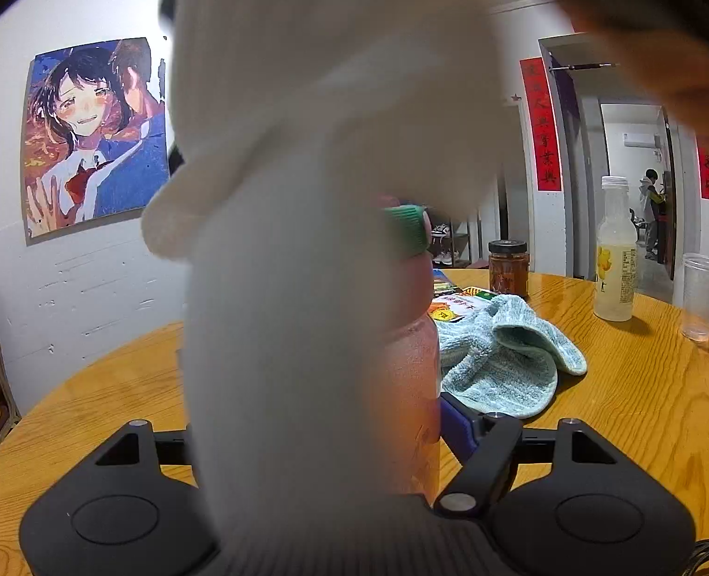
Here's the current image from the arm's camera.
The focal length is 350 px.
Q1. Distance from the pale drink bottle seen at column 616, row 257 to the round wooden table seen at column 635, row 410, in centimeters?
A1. Straight line: 25.4 cm.

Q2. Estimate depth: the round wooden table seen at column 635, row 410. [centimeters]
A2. Depth: 20.8 cm.

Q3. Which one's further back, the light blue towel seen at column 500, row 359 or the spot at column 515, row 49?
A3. The spot at column 515, row 49 is further.

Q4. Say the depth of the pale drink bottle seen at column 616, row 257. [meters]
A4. Roughly 0.375 m from the viewpoint.

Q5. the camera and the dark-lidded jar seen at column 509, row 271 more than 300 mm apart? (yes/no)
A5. yes

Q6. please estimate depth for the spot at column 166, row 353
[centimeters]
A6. Estimated at 47.3 cm.

